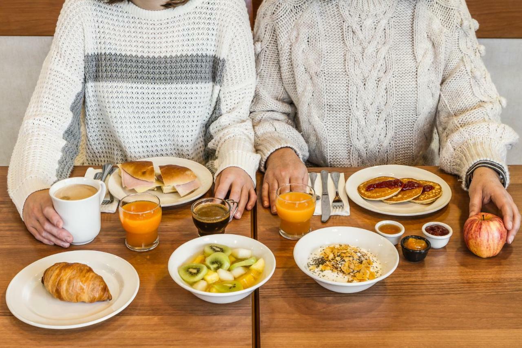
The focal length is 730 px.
The estimated length of the plate of pancakes at column 398, row 191 is 0.21 meters.
At its longest, the white bowl of fruit salad at column 222, row 266 measures roughly 0.17 meters.
Out of the plate with croissant at column 72, row 289 and the white bowl of yogurt at column 350, row 238, the one that is bigger in person is the plate with croissant.
The actual length of the croissant at column 75, row 283 is close to 0.11 meters.
